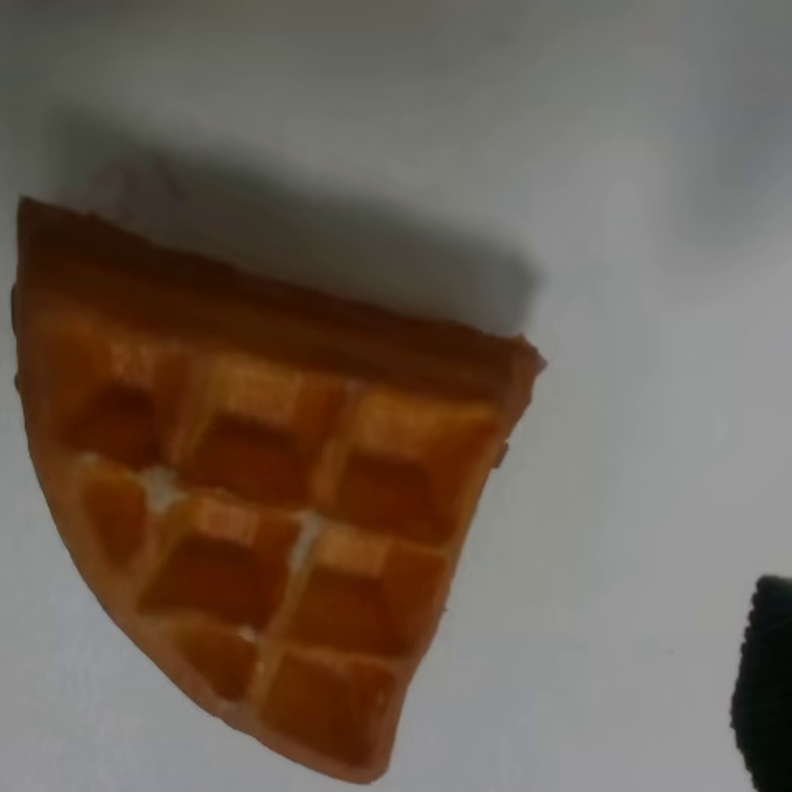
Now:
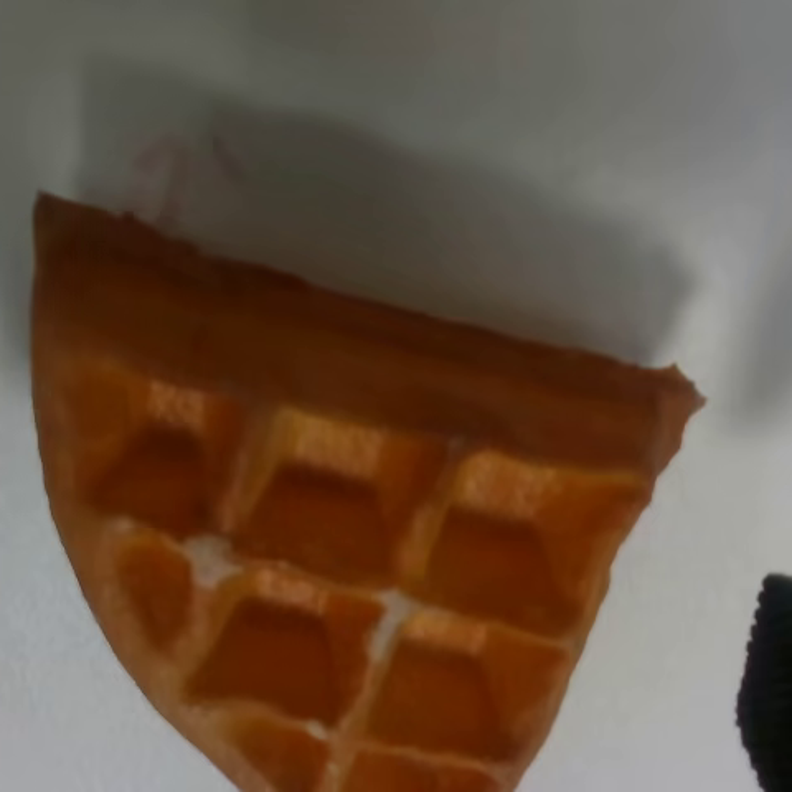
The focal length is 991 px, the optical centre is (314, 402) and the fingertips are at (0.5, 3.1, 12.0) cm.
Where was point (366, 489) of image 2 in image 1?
[286, 435]
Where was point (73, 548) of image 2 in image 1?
[47, 480]
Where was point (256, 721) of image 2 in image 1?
[198, 629]
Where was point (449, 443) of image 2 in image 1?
[347, 384]
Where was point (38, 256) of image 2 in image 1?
[21, 246]
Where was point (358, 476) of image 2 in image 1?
[279, 425]
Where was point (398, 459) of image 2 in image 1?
[309, 407]
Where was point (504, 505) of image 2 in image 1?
[395, 449]
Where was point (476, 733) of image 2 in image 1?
[377, 635]
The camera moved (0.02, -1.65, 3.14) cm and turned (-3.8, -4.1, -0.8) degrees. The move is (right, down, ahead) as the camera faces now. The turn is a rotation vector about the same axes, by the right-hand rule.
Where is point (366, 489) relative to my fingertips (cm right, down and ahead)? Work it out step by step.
Same point in image 1: (286, 435)
Lens distortion: small
With the camera's turn undone = (286, 435) rotated by (3.8, 4.1, 0.8) degrees = (357, 369)
Disparity in y = 369 - 489 = -120 px
Pixels from centre = 369 - 402 = -33 px
Depth = (focal length * move down - pixels from centre * move ahead) / disparity = (991 * (-1.65) - (-33) * 3.14) / (-120) = (-1635.15 - (-103.62)) / (-120) = -1531.53 / (-120) = 12.8 cm
Right of the camera = (x - centre x) * depth / focal length = (366 - 314) * 12.8 / 991 = 0.7 cm
Down from the camera = (y - centre y) * depth / focal length = (489 - 402) * 12.8 / 991 = 1.1 cm
Offset = (right, down, depth) - fingertips = (0.7, 1.1, 12.8) - (0.5, 3.1, 12.0) = (0.2, -2.0, 0.8) cm
If I closed now, would that point be between the fingertips? no
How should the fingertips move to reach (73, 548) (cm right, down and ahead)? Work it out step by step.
Same point in image 1: (47, 480)
Lens distortion: small
With the camera's turn undone = (47, 480) rotated by (3.8, 4.1, 0.8) degrees = (122, 410)
Disparity in y = 410 - 548 = -138 px
Pixels from centre = 410 - 402 = 8 px
Depth = (focal length * move down - pixels from centre * move ahead) / disparity = (991 * (-1.65) - 8 * 3.14) / (-138) = (-1635.15 - 25.12) / (-138) = -1660.27 / (-138) = 12.0 cm
Right of the camera = (x - centre x) * depth / focal length = (73 - 314) * 12.0 / 991 = -2.9 cm
Down from the camera = (y - centre y) * depth / focal length = (548 - 402) * 12.0 / 991 = 1.8 cm
Offset = (right, down, depth) - fingertips = (-2.9, 1.8, 12.0) - (0.5, 3.1, 12.0) = (-3.4, -1.3, 0.0) cm
If I closed now, would that point be between the fingertips? maybe
